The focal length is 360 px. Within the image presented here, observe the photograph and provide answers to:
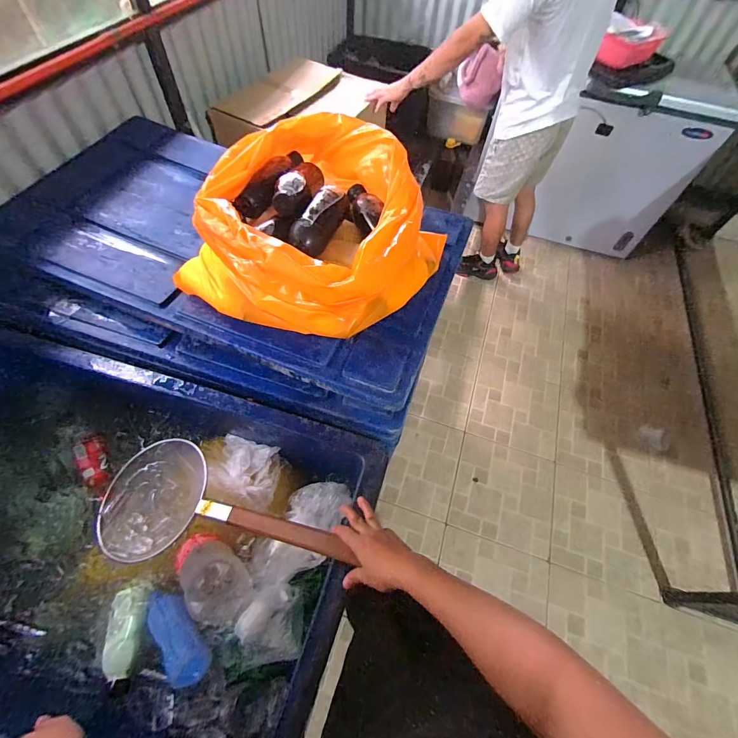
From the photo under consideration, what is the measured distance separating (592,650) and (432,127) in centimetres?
264.3

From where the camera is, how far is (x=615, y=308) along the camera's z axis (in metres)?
1.912

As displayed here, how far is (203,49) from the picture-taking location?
127.0 cm

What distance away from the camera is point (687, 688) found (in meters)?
1.150

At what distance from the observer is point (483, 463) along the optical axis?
58.48 inches

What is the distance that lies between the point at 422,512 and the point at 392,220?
1109 millimetres

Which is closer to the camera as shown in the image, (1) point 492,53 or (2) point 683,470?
(2) point 683,470

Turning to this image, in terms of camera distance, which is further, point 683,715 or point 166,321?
point 683,715

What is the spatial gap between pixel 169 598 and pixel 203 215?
0.699 meters

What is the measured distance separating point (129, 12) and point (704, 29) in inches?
93.67

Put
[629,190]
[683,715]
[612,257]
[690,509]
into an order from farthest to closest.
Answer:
1. [612,257]
2. [629,190]
3. [690,509]
4. [683,715]

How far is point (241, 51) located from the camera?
141.5 centimetres

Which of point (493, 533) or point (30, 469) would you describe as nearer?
point (30, 469)

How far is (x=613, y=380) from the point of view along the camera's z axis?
169.0 centimetres

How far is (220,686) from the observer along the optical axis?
0.614m

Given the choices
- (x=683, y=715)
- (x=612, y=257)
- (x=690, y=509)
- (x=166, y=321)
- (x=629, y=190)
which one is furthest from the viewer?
(x=612, y=257)

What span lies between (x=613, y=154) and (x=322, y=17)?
1602mm

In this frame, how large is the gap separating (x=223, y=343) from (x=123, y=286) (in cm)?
27.2

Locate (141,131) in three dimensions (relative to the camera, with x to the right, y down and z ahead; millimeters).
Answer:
(-668, -696, 1053)

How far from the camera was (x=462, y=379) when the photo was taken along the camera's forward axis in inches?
66.25

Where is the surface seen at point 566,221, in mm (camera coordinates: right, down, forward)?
(1102, -822, 2006)

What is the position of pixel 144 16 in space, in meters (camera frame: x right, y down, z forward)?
(-0.635, -0.996, 1.015)

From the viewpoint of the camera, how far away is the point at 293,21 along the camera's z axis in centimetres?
163.9
